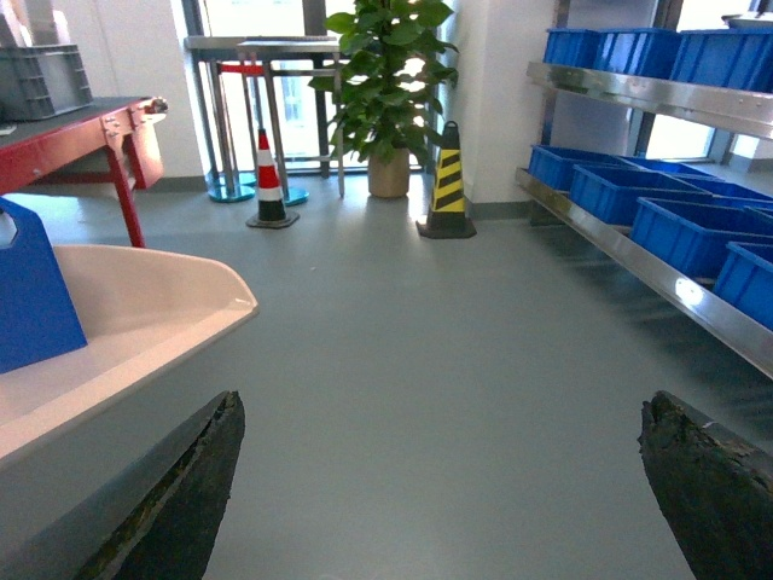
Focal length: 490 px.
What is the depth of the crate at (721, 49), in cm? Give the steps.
True size ≈ 16.2 cm
Endpoints: (721, 29), (721, 86)
Size in the image = 86 − 29 = 57 px
Depth = focal length × true size ÷ size in the image = 490 × 16.2 ÷ 57 = 139.3 cm
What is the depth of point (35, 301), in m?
0.258
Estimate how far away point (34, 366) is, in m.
0.260
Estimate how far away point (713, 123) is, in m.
1.365
